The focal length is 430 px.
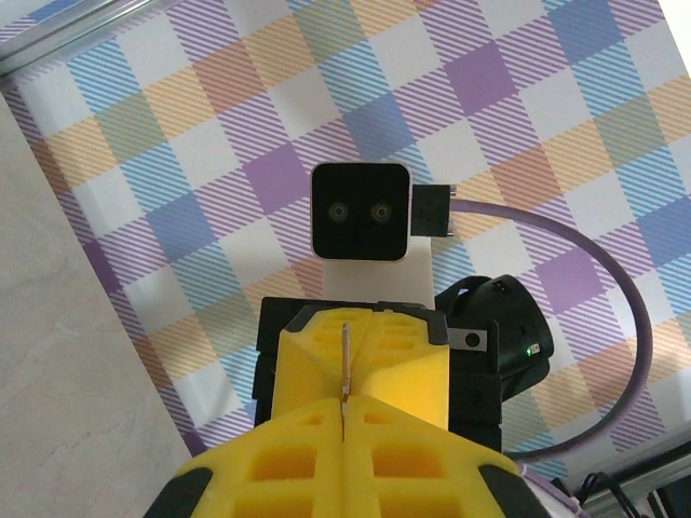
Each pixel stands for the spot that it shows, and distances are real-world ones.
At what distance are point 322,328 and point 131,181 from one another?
25.53 inches

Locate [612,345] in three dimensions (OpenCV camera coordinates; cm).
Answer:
(45.0, 14.1, 69.1)

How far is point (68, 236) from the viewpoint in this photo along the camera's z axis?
0.59 meters

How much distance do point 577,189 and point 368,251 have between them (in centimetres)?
62.4

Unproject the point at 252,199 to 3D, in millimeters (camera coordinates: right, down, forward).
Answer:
(-139, -98, 676)

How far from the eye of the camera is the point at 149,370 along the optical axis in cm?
69.3

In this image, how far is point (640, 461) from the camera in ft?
2.26

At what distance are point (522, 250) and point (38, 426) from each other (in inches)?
26.36

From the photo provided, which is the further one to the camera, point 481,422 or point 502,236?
point 502,236

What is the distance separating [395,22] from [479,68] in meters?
0.15

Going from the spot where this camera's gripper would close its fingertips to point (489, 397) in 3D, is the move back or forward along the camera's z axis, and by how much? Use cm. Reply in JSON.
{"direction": "forward", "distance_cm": 7.3}

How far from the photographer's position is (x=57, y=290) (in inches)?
20.35

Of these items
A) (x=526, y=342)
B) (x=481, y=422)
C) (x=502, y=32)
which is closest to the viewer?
(x=481, y=422)

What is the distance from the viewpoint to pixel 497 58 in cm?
65.7

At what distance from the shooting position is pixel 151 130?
0.67m

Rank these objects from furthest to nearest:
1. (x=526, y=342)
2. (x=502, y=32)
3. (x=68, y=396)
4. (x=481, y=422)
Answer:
(x=502, y=32) → (x=68, y=396) → (x=526, y=342) → (x=481, y=422)

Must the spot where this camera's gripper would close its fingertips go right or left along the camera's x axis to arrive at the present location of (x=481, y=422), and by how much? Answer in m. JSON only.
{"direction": "right", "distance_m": 0.054}

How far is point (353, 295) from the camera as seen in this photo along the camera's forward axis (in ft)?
0.61

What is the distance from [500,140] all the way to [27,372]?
2.259 feet

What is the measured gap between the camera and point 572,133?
2.178 feet

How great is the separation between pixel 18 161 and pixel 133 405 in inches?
14.15

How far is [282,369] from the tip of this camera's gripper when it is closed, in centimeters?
3.1

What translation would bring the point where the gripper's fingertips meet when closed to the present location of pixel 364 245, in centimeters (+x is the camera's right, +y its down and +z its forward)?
(1.0, -4.1, 8.4)

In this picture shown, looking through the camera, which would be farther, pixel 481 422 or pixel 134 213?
pixel 134 213

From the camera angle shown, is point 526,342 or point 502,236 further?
point 502,236

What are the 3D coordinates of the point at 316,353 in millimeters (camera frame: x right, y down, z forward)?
(-6, 24, 111)

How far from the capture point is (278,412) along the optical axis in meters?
0.11
